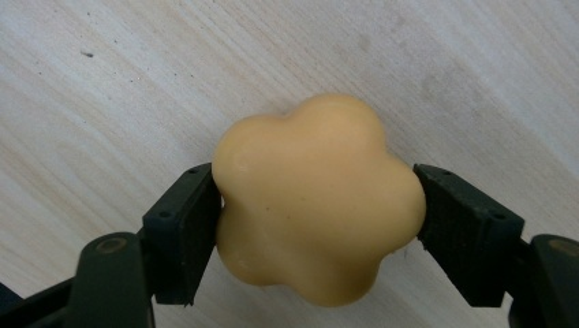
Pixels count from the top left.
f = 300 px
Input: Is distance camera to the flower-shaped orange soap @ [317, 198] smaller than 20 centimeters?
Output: Yes.
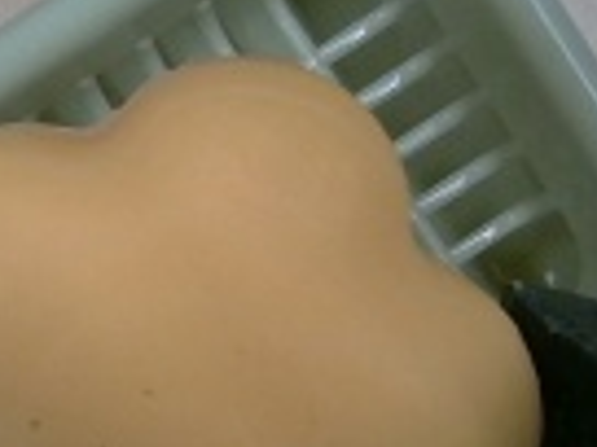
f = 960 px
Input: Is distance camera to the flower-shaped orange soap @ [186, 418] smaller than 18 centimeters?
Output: Yes.
